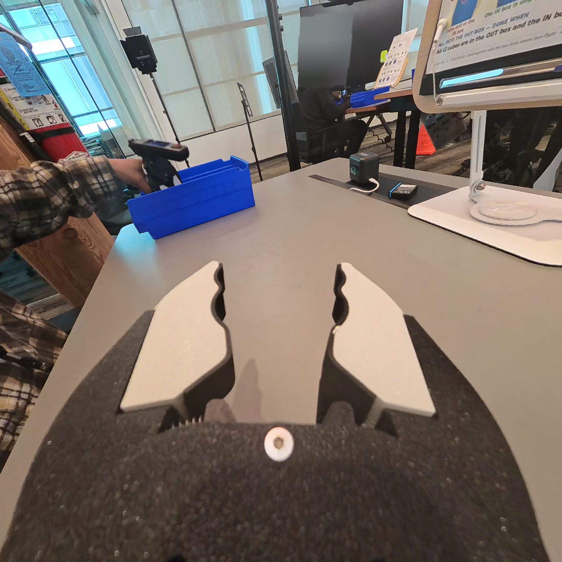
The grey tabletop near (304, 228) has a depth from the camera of 454 millimeters.
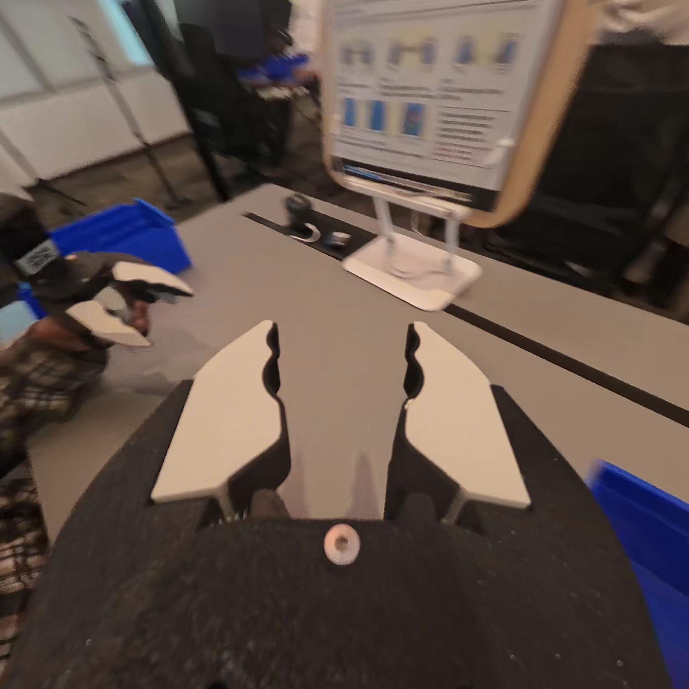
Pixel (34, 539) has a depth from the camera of 335 millimeters.
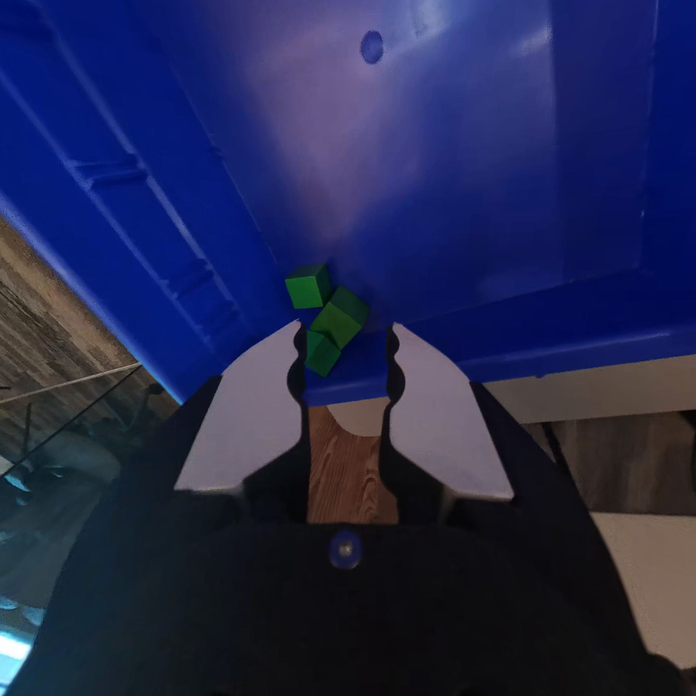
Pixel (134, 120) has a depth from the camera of 123 millimeters.
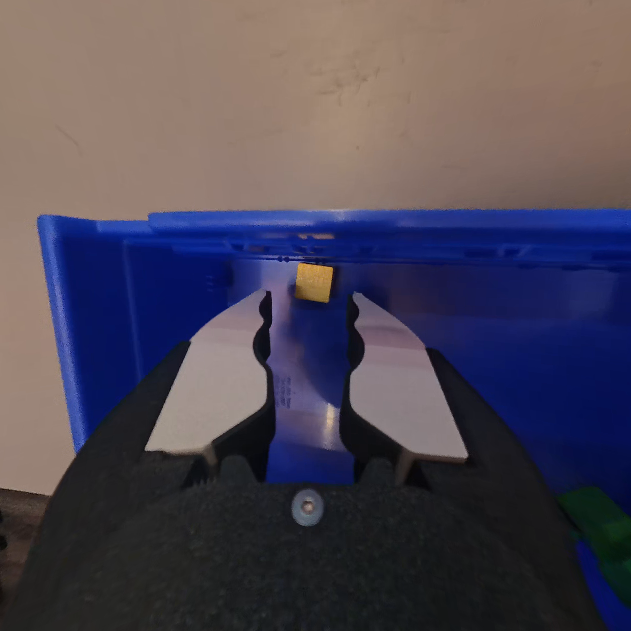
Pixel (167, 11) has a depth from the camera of 154 millimeters.
